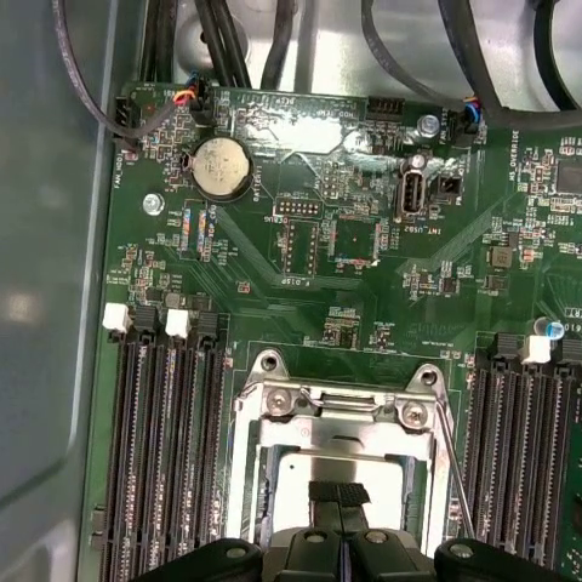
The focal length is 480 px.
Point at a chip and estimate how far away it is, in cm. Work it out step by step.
Position in the image: (574, 172)
Edges: (574, 160), (574, 194)
Size in the image = 194 - 160 = 34 px
True size ≈ 1.2 cm
Depth = focal length × true size / size in the image = 480 × 1.2 / 34 = 16.9 cm
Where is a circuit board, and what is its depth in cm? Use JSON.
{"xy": [309, 269], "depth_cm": 16.9}
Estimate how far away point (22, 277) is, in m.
0.131
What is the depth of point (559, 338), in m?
0.152
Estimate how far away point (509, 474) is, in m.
0.164
